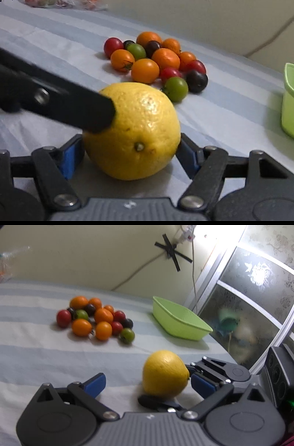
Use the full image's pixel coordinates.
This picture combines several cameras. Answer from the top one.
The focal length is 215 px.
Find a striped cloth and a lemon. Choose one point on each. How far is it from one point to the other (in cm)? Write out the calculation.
Striped cloth: at (235, 110), depth ≈ 23.4 cm
Lemon: at (134, 130), depth ≈ 10.2 cm
Gap in the image plane ≈ 12.6 cm
Depth gap = 23.4 − 10.2 = 13.2 cm
Total distance = √(gap in the image plane² + depth gap²) = √(12.6² + 13.2²) = 18.2 cm
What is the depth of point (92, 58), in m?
0.304
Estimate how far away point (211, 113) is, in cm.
22.2
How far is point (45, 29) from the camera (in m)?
0.397
